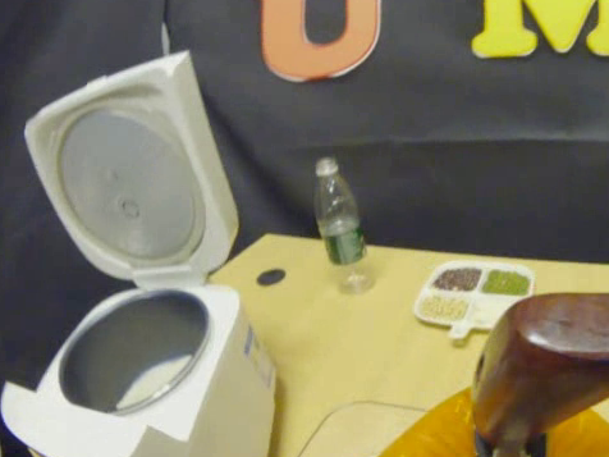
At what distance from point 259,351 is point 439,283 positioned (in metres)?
0.302

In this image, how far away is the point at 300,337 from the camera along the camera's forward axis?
1.823 ft

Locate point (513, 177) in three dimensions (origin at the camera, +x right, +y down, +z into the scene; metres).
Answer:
(0.366, -0.107, 0.652)

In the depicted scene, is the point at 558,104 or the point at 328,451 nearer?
the point at 328,451

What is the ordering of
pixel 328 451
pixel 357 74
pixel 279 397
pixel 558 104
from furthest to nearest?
pixel 357 74 > pixel 558 104 > pixel 279 397 > pixel 328 451

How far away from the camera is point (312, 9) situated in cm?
75.2

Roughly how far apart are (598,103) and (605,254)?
0.323 meters

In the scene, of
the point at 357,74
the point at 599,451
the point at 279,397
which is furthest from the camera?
the point at 357,74

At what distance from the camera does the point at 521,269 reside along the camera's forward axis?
1.758 feet

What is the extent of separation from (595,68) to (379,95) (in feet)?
1.314

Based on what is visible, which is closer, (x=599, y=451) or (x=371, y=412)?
(x=599, y=451)

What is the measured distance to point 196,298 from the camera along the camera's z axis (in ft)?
1.312

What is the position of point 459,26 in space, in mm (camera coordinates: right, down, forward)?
(235, -409, 610)

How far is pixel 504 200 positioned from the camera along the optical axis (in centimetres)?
67.9

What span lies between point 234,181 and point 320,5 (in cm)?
48.3

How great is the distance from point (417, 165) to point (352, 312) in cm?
35.6

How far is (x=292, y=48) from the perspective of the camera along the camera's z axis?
803mm

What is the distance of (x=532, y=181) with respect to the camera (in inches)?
24.95

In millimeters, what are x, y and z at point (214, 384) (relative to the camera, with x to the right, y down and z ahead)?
(-80, 127, 291)

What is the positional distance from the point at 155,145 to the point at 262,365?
25.2 centimetres

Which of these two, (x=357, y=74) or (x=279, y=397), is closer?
(x=279, y=397)

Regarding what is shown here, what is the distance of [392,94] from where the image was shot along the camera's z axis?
28.65 inches

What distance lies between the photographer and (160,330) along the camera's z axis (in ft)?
1.333
